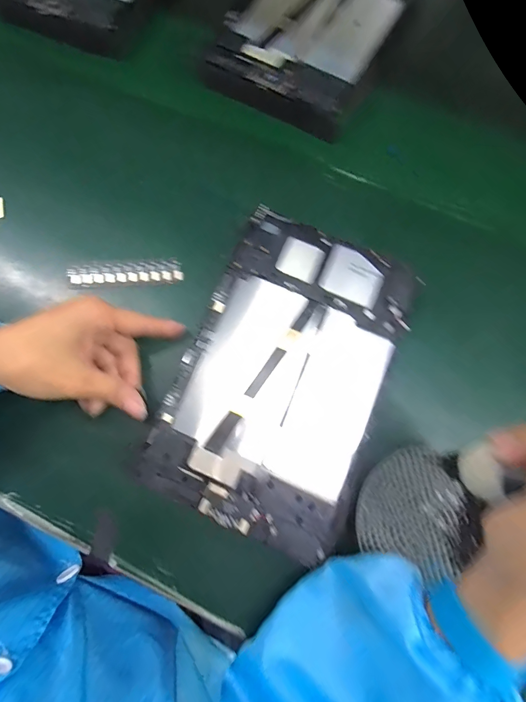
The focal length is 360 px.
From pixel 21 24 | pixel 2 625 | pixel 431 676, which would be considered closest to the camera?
pixel 431 676

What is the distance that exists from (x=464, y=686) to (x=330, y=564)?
0.287ft

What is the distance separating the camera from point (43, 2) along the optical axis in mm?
332

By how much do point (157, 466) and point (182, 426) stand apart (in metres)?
0.03

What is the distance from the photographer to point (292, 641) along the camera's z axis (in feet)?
0.79

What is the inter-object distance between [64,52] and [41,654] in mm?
536

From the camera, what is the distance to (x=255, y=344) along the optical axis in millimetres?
283

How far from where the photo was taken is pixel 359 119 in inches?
13.85

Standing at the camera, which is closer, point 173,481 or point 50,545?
point 173,481

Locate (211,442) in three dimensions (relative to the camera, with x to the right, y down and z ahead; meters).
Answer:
(-0.040, 0.068, 0.267)

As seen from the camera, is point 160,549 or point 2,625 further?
point 160,549

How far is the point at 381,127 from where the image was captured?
36.0cm

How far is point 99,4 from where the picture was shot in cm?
33.8

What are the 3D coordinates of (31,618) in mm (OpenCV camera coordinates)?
(-161, 185, 239)

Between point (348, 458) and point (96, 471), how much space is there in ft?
0.68

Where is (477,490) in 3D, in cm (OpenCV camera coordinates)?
(12.3, 8.1, 22.3)

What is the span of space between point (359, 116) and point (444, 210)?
12.4 cm

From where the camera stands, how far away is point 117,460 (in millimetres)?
304

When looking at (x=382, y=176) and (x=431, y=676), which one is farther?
(x=382, y=176)

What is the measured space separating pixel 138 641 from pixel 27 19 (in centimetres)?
60.0

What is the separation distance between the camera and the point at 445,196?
1.205ft

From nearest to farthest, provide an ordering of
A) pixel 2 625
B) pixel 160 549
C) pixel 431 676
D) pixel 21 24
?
pixel 431 676, pixel 2 625, pixel 160 549, pixel 21 24

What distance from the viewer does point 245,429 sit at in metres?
0.27
